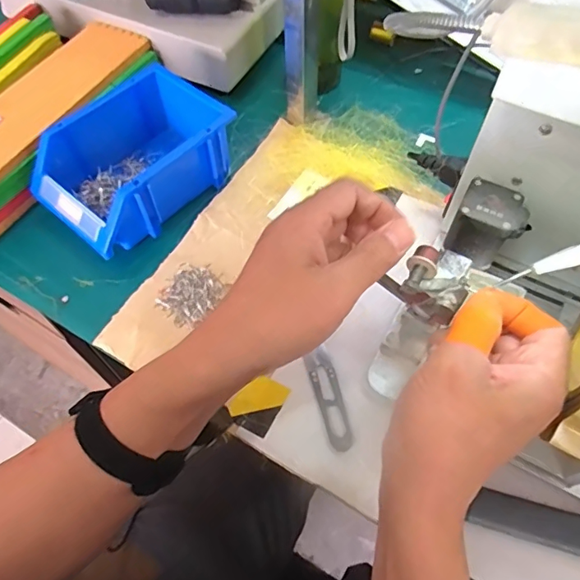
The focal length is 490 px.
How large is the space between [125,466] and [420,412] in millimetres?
180

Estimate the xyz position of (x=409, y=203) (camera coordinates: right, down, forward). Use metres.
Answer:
(0.124, -0.090, 0.506)

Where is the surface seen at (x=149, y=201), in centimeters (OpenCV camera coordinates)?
(-13.1, -8.3, 45.9)

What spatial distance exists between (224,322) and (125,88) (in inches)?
14.05

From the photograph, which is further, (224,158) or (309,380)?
(224,158)

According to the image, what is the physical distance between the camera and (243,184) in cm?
53.2

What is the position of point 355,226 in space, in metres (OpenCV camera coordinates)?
(0.044, -0.043, 0.333)

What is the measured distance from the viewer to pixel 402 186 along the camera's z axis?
1.705 feet

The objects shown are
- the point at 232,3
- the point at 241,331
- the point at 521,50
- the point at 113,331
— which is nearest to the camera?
the point at 521,50

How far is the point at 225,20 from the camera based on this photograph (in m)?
0.570

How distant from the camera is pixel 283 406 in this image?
1.329 feet

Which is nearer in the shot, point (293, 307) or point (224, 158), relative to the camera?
point (293, 307)

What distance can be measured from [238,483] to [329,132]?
1.361 feet

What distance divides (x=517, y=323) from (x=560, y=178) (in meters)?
0.154

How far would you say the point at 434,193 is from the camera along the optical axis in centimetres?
51.6

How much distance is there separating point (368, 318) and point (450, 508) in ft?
0.744

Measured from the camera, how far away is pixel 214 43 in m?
0.570

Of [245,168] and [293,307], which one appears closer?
[293,307]

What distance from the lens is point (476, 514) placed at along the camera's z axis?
36.2 cm

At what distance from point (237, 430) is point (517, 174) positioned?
301 mm

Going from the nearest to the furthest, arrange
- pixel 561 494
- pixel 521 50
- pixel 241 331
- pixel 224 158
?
pixel 521 50 < pixel 241 331 < pixel 561 494 < pixel 224 158

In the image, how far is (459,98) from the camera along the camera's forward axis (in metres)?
0.554

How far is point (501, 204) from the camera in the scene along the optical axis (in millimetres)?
372
